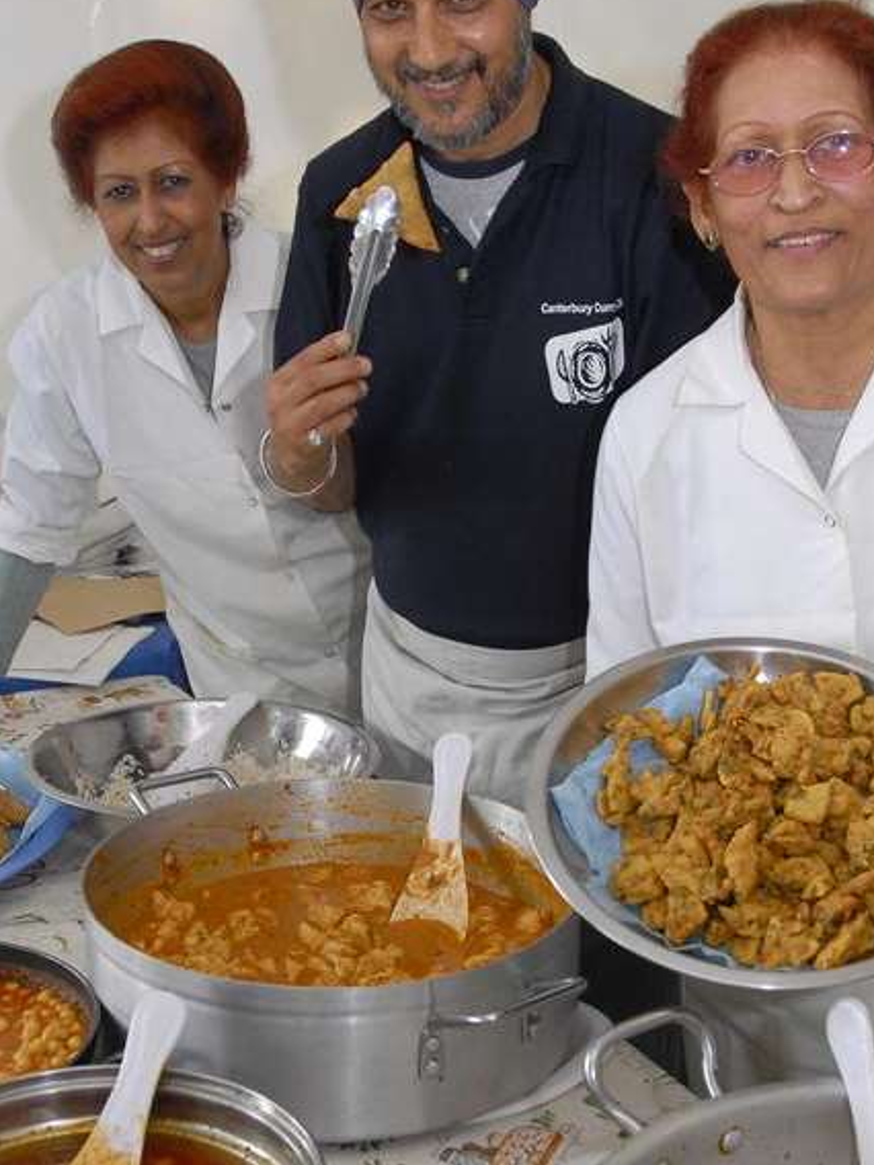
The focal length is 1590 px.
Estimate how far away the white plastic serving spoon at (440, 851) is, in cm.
180.7
